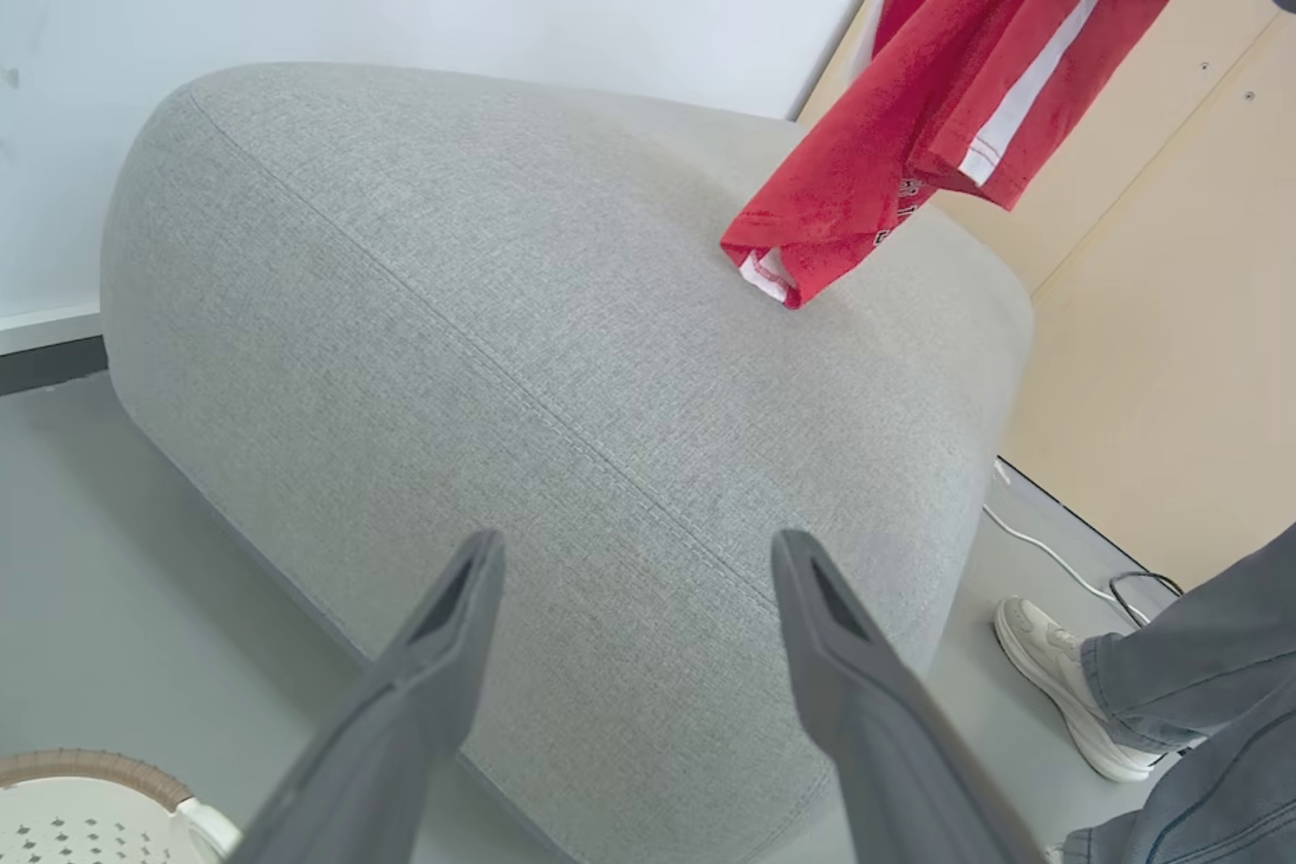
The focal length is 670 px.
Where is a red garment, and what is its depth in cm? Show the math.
Location: (855, 182)
Edge pixels: (863, 69), (1024, 191)
Size in pixels = √((1024 - 863)² + (191 - 69)²) = 202 px
Real size ≈ 10.7 cm
Distance from the camera = focal length · real size / size in pixels = 670 · 10.7 / 202 = 35.5 cm
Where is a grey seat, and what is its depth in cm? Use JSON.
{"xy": [523, 415], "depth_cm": 31.8}
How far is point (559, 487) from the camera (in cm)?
31.5
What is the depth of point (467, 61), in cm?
67.5
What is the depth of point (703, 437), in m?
0.327
